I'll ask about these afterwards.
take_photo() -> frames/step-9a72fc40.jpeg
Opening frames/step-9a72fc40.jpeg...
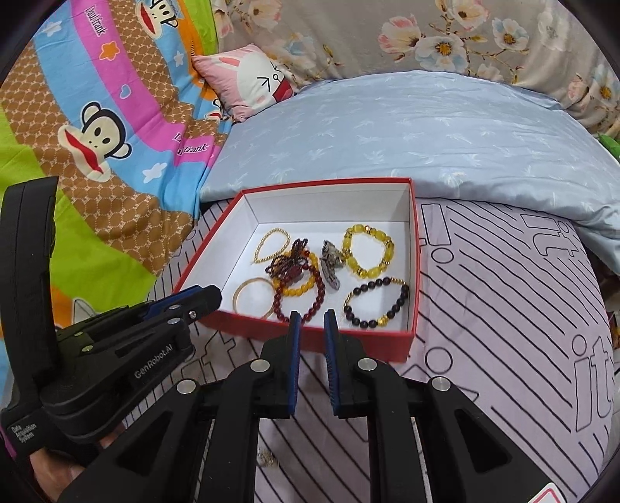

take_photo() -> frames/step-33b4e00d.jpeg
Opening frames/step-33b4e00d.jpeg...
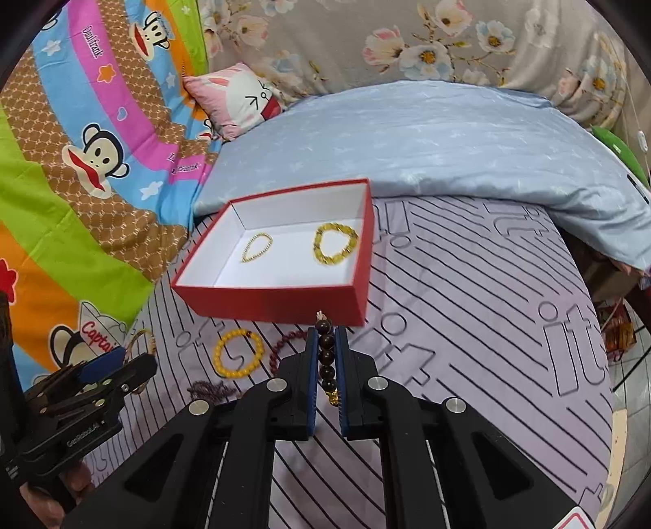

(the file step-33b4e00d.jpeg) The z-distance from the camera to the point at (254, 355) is 25.5 centimetres.
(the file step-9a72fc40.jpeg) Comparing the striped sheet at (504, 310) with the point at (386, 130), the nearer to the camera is the striped sheet at (504, 310).
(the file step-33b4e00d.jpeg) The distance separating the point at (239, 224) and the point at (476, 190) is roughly 39.1 centimetres.
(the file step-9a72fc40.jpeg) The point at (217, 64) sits 60.5 centimetres from the camera.
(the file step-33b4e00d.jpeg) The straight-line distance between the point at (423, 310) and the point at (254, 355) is 18.4 centimetres.
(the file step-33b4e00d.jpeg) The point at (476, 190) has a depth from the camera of 32.2 centimetres.
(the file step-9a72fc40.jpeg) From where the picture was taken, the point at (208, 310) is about 15.5 centimetres away.
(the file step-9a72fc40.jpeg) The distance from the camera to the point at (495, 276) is 20.2 centimetres.
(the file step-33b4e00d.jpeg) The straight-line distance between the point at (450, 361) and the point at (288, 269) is 22.4 centimetres.
